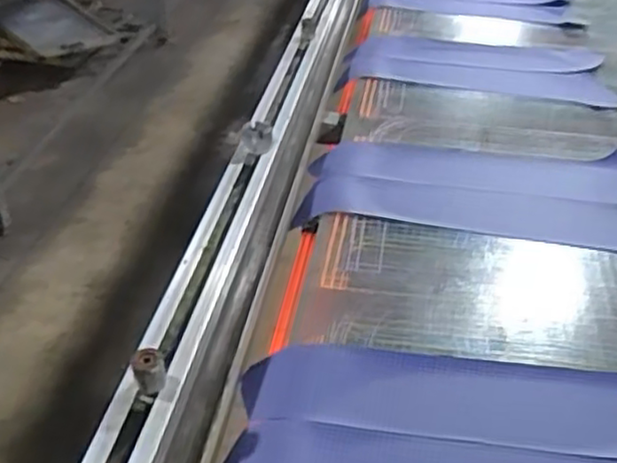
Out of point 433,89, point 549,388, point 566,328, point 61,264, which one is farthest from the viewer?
point 61,264

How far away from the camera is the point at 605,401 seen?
60.6cm

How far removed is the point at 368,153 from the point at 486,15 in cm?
69.5

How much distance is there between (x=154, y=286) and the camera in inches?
74.43

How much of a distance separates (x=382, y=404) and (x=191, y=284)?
0.793ft

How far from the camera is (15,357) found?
1777 mm

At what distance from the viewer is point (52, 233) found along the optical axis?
217.5 centimetres

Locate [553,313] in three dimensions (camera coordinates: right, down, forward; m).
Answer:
(0.252, 0.084, 0.705)

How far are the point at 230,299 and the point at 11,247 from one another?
63.45 inches

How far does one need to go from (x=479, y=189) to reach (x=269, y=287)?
31.6 centimetres

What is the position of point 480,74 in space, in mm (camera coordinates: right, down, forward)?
(293, -267, 1193)

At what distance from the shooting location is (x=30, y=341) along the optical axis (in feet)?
5.938

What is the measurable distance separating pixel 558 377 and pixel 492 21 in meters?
1.008

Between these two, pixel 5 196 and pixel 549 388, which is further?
pixel 5 196

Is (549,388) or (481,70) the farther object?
(481,70)

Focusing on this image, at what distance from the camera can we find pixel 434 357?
0.657m

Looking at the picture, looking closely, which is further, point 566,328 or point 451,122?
point 451,122

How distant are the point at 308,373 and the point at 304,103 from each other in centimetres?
55.0

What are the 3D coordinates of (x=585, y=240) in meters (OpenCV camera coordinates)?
(0.324, 0.011, 0.802)

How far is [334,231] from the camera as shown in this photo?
2.717ft

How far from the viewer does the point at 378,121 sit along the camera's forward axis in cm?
105.2

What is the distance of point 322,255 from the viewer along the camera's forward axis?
0.790m

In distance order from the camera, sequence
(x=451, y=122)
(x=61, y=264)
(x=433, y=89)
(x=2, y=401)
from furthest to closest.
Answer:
(x=61, y=264) → (x=2, y=401) → (x=433, y=89) → (x=451, y=122)
